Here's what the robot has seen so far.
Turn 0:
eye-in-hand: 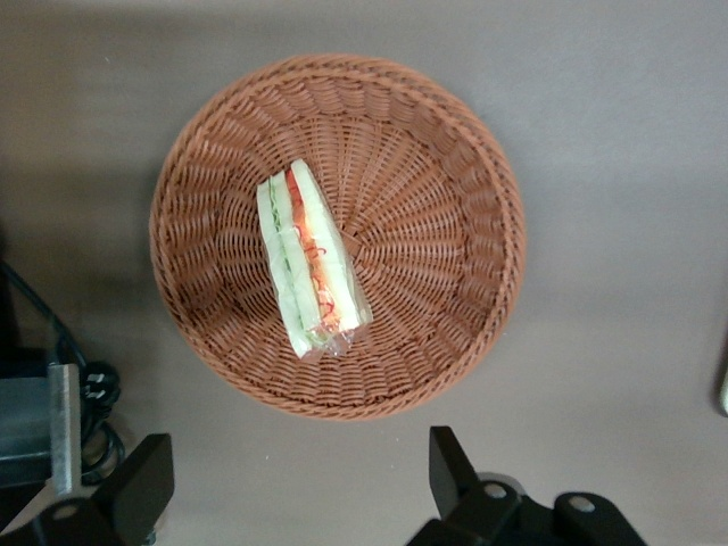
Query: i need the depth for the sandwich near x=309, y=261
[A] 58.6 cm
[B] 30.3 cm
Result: [B] 30.3 cm
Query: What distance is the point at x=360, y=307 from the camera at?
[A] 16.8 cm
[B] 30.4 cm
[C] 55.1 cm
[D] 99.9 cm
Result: [B] 30.4 cm
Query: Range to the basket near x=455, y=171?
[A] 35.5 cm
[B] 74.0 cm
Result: [A] 35.5 cm
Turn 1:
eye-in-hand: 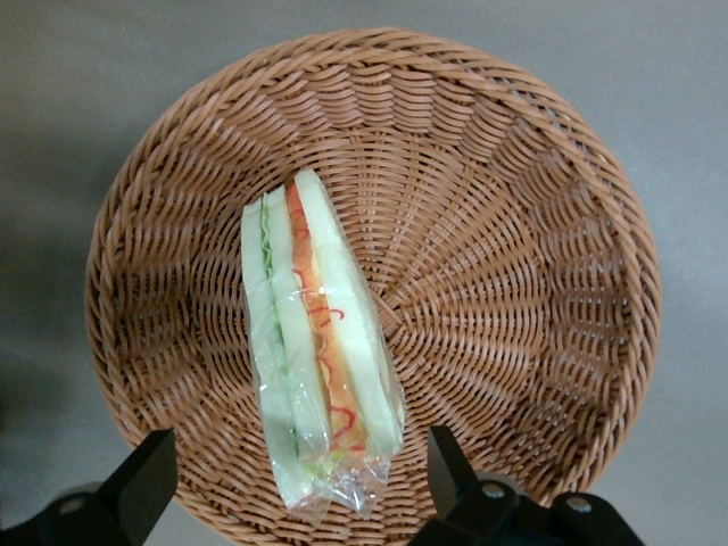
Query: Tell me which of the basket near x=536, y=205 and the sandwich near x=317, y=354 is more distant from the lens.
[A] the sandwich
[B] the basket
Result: [B] the basket
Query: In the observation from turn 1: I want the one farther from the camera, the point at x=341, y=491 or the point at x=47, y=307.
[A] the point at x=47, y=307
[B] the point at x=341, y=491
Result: [A] the point at x=47, y=307
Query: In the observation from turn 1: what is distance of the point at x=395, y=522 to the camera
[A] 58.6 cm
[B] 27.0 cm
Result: [B] 27.0 cm
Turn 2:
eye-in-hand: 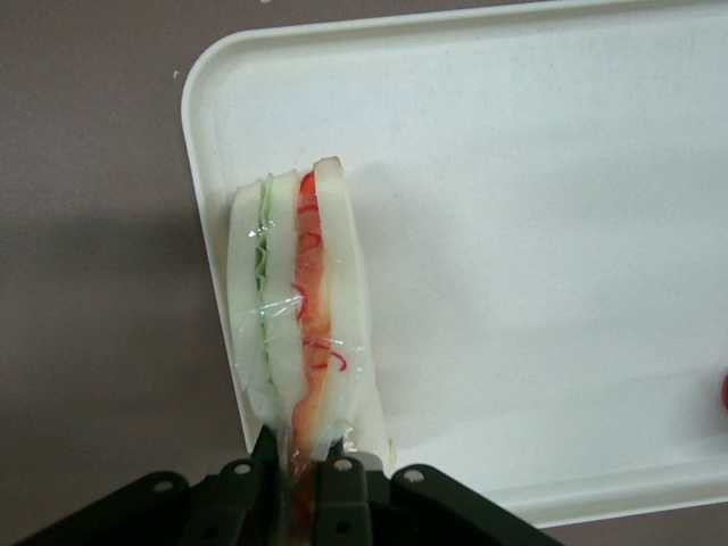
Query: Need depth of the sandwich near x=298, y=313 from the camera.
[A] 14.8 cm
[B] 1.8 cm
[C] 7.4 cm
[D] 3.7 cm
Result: [A] 14.8 cm
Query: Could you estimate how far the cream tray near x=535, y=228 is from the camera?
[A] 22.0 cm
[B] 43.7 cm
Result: [A] 22.0 cm
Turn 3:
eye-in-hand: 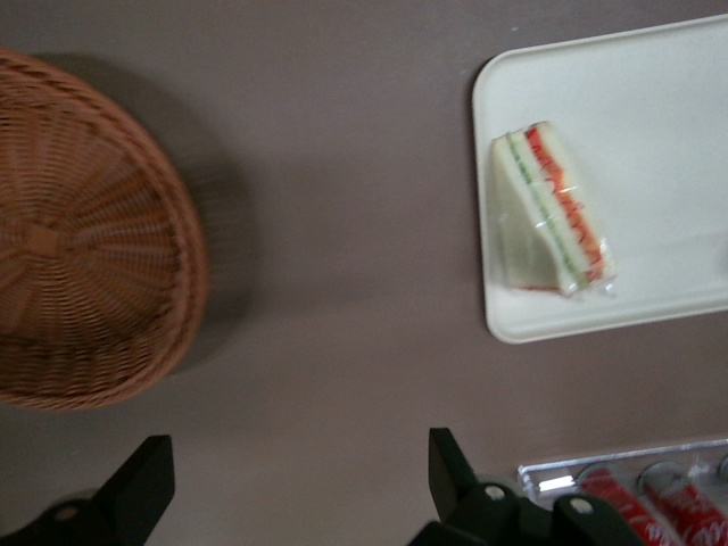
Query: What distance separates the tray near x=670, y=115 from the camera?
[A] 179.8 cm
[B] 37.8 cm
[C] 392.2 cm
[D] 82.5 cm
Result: [B] 37.8 cm
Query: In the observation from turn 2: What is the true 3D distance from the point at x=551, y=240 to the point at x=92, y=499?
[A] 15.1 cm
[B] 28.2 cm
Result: [B] 28.2 cm
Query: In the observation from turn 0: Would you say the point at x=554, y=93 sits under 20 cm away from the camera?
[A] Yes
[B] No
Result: [B] No
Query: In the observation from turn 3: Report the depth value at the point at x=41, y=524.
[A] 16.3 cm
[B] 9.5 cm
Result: [B] 9.5 cm
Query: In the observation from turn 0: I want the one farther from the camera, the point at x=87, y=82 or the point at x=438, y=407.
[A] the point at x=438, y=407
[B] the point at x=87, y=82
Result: [A] the point at x=438, y=407
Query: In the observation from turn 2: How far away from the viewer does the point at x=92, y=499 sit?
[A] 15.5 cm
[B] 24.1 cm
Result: [B] 24.1 cm
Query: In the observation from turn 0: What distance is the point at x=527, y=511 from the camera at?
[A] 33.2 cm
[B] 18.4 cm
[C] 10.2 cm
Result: [C] 10.2 cm
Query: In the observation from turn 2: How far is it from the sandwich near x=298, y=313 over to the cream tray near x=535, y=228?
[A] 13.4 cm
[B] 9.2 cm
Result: [A] 13.4 cm
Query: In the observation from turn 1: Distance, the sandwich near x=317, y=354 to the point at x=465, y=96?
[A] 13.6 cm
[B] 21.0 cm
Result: [A] 13.6 cm
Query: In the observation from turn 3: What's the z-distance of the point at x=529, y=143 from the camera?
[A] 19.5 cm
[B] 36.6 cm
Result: [B] 36.6 cm
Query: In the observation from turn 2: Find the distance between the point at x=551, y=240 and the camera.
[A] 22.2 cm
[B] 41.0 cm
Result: [A] 22.2 cm
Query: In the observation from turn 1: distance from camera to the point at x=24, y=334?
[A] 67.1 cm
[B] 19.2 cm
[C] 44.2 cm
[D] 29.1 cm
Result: [D] 29.1 cm
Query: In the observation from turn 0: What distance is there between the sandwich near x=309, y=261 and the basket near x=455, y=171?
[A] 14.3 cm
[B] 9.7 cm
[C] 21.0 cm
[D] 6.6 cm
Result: [A] 14.3 cm
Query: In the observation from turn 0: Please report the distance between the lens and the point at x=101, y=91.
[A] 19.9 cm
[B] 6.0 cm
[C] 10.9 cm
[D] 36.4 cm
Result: [D] 36.4 cm
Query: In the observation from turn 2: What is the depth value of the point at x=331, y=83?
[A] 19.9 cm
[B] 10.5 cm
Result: [A] 19.9 cm
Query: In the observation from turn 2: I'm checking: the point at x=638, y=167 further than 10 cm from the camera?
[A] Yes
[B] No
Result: [A] Yes
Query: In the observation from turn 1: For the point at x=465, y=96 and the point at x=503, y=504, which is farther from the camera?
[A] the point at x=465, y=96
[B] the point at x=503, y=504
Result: [A] the point at x=465, y=96
